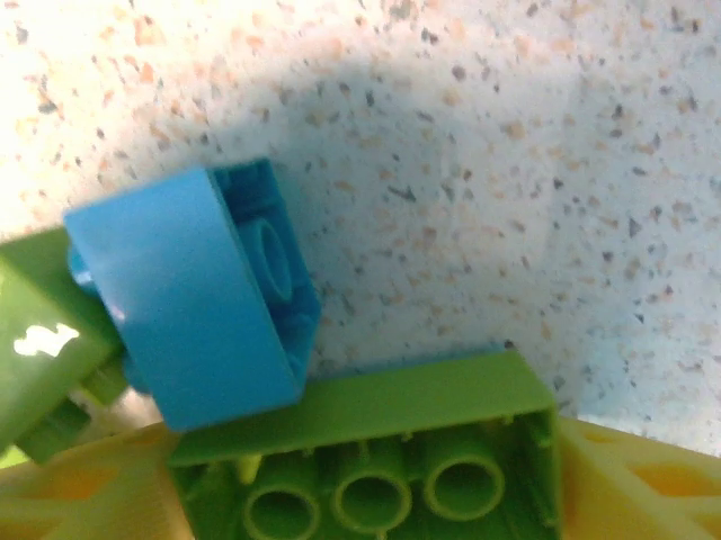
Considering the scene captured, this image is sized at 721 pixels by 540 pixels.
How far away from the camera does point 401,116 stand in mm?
78

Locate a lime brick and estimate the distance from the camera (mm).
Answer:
[372,433], 72 mm

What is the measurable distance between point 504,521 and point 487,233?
0.173 ft

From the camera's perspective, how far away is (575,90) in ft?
0.252

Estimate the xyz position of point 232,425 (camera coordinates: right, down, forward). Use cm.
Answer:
(-2.3, 2.7, 7.8)

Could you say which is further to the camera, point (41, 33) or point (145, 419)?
point (145, 419)

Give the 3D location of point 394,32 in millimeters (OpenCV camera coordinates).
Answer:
(6, -41, 74)

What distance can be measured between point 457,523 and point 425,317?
0.126 ft

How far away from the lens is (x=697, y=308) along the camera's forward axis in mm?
88

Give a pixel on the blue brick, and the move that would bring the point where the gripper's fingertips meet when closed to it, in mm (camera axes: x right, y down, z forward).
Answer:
(186,298), offset (-23, -32, -39)

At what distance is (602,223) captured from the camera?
0.083 meters

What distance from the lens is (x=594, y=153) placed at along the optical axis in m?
0.080

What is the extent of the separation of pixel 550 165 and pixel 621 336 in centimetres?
3.9

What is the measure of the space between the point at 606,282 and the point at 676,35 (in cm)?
4.4

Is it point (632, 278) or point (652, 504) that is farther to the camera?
point (632, 278)

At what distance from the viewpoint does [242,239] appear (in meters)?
0.063

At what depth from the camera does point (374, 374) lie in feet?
0.292

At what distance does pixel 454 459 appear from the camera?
72 mm
